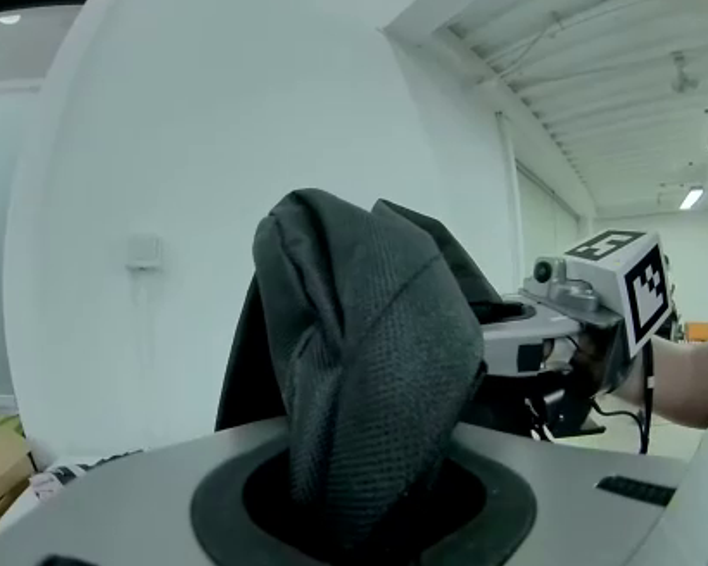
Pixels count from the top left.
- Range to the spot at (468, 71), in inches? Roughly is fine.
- 49 inches or so.
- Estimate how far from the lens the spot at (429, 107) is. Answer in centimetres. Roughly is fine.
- 112 centimetres or so.
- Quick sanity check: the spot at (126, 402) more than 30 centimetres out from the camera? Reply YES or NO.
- YES
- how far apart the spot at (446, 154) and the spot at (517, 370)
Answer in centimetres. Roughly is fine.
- The distance is about 130 centimetres.
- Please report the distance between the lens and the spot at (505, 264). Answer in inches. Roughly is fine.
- I'd estimate 60 inches.
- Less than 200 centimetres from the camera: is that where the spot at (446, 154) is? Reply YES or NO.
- YES
